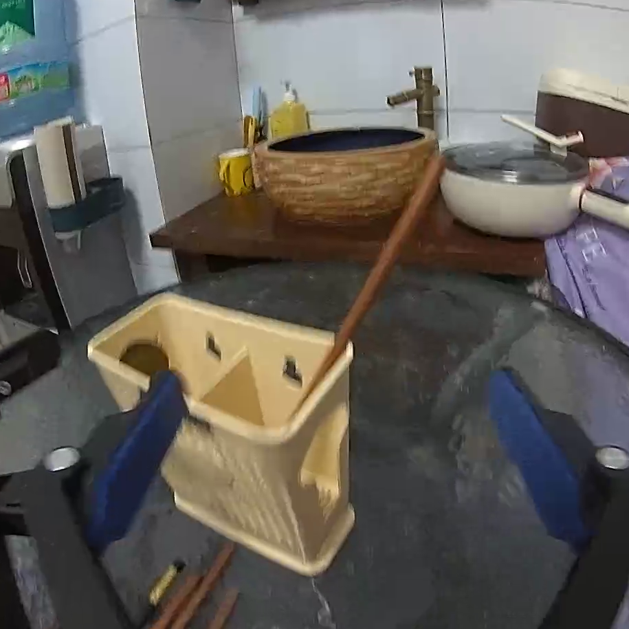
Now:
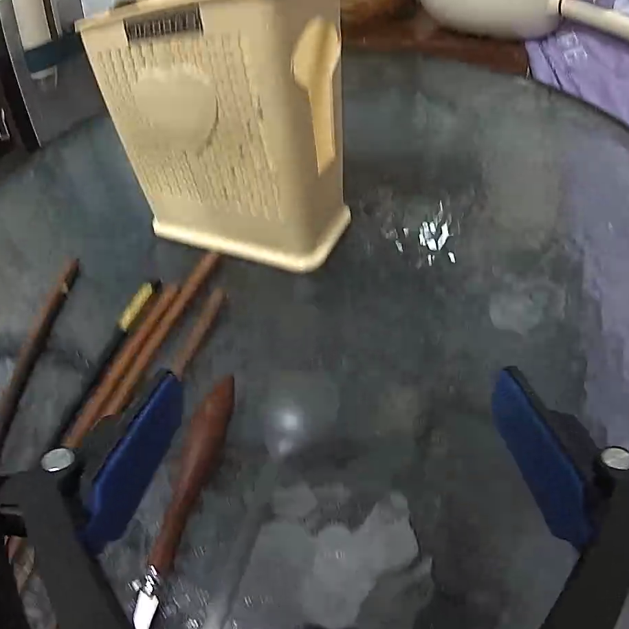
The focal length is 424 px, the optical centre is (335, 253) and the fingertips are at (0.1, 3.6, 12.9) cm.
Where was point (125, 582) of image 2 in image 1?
out of view
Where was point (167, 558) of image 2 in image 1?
out of view
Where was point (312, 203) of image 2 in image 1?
[315, 526]
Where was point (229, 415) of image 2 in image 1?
out of view
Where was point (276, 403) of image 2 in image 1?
out of view
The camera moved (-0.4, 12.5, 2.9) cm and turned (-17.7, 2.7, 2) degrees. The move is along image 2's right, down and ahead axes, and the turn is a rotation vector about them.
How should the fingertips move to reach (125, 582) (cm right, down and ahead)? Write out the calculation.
In image 1: out of view, so can't triangulate
Depth ≈ 11.5 cm
Right of the camera ≈ -8.4 cm
Down from the camera ≈ 13.2 cm
From the fingertips = (right, down, depth) − fingertips = (-8.4, 13.2, 11.5) − (0.1, 3.6, 12.9) = (-8.5, 9.6, -1.4) cm
If I closed now, would that point be between the fingertips? no
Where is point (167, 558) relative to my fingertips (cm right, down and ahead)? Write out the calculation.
In image 1: out of view, so can't triangulate
Depth ≈ 12.1 cm
Right of the camera ≈ -6.4 cm
Down from the camera ≈ 11.7 cm
From the fingertips = (right, down, depth) − fingertips = (-6.4, 11.7, 12.1) − (0.1, 3.6, 12.9) = (-6.5, 8.1, -0.8) cm
If I closed now, would that point be between the fingertips? no
